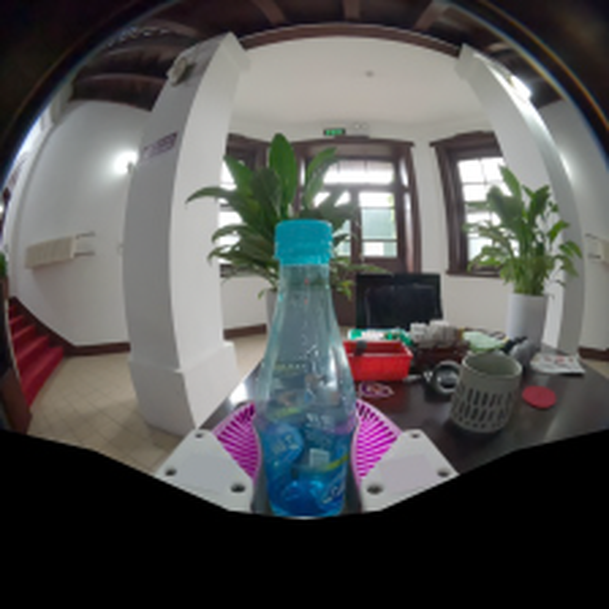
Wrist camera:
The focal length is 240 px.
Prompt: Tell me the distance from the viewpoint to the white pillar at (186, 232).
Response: Around 41.1 in.

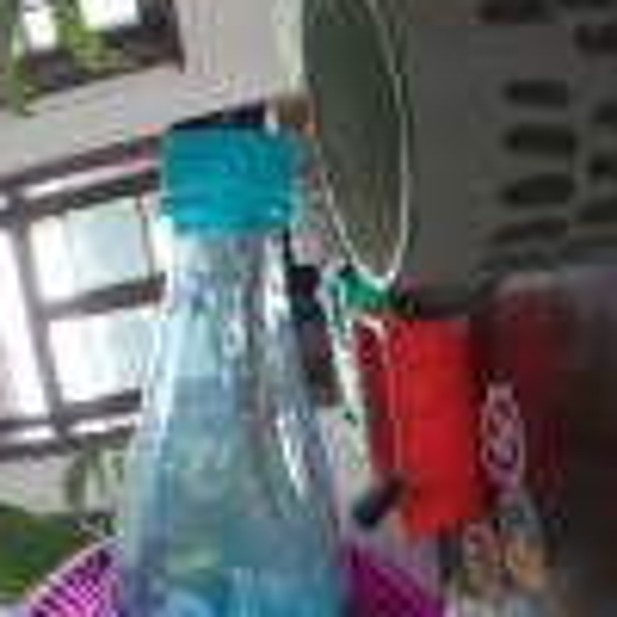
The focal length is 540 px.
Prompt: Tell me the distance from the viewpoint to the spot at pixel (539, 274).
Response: Around 9.2 in.

